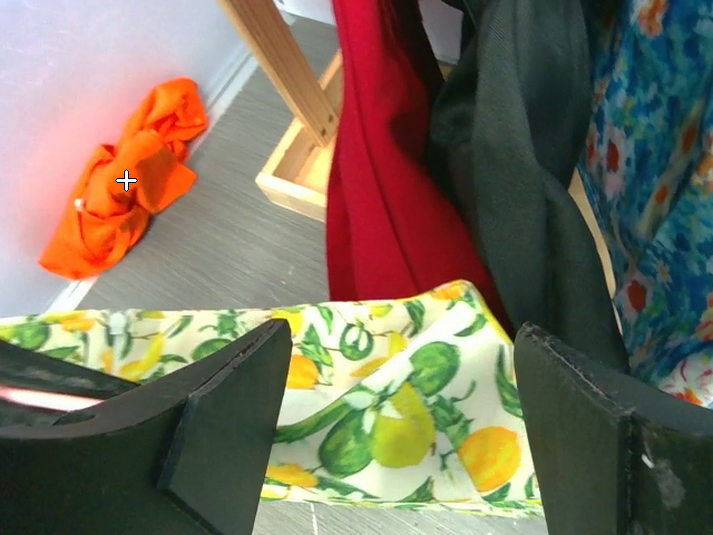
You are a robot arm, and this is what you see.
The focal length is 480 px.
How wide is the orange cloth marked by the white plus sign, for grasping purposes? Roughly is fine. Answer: 116 millimetres
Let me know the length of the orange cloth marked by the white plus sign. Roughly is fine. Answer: 315 millimetres
